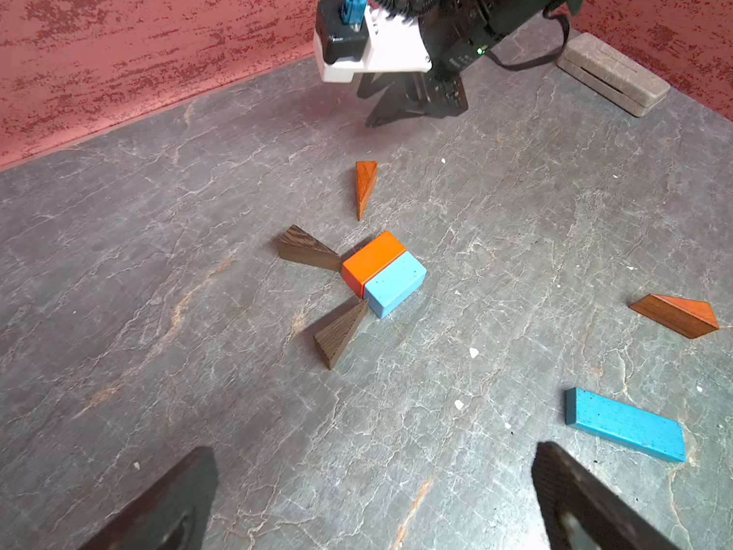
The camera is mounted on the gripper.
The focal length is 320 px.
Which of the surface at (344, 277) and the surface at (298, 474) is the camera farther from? the surface at (344, 277)
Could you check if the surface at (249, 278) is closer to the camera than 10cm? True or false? false
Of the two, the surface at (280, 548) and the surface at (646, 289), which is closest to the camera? the surface at (280, 548)
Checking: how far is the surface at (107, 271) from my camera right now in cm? 32.8cm
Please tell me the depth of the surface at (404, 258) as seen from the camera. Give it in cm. 31.6cm
